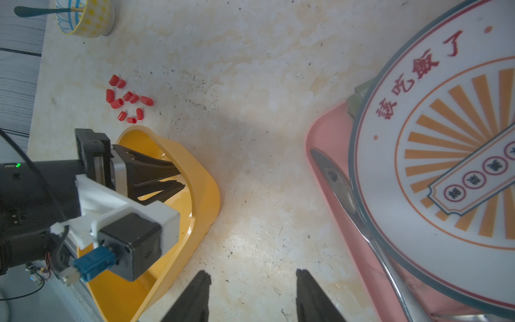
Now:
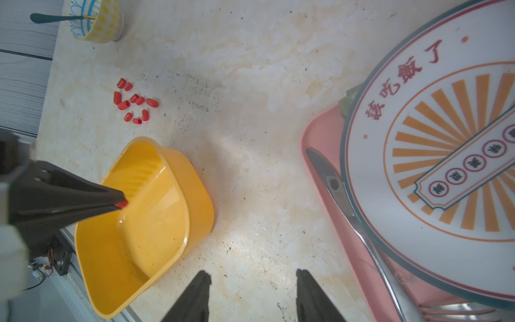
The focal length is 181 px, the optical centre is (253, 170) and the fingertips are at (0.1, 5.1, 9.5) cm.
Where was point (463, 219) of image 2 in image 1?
[481, 225]
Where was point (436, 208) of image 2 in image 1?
[451, 213]
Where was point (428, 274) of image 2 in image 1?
[439, 282]
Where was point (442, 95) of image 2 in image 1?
[461, 91]
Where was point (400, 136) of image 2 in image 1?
[413, 137]
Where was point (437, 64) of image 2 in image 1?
[456, 57]
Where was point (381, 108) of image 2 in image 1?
[392, 106]
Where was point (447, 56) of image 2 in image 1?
[468, 49]
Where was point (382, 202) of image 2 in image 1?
[392, 207]
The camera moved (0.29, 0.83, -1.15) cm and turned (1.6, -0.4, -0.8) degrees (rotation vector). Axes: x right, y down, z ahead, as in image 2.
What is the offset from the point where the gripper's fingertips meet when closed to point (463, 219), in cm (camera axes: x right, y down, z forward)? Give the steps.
Same point in image 1: (481, 225)
Lens distortion: small
Corrected for the turn = (481, 225) rotated by (-1.6, 0.4, 0.8) degrees = (486, 234)
Shift in x = 486 - 463 = 23 px
Pixels from centre = 486 - 253 = 233 px
Depth = (focal length * move right - pixels from centre * move ahead) / shift = (181 * 0.29 - 233 * (-1.15)) / 23 = (52.49 - (-267.95)) / 23 = 320.44 / 23 = 13.9 cm
Right of the camera ≈ 16.2 cm
Down from the camera ≈ 3.5 cm
Offset = (right, down, depth) - fingertips = (16.2, 3.5, 13.9) - (0.1, 5.1, 9.5) = (16.1, -1.6, 4.4) cm
Between the fingers? no
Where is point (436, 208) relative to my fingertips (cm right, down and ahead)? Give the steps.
Same point in image 1: (451, 213)
Lens distortion: small
Corrected for the turn = (451, 213) rotated by (-1.6, 0.4, 0.8) degrees = (455, 222)
Shift in x = 455 - 436 = 19 px
Pixels from centre = 455 - 253 = 202 px
Depth = (focal length * move right - pixels from centre * move ahead) / shift = (181 * 0.29 - 202 * (-1.15)) / 19 = (52.49 - (-232.3)) / 19 = 284.79 / 19 = 15.0 cm
Right of the camera ≈ 15.2 cm
Down from the camera ≈ 2.9 cm
Offset = (right, down, depth) - fingertips = (15.2, 2.9, 15.0) - (0.1, 5.1, 9.5) = (15.1, -2.2, 5.5) cm
Between the fingers? no
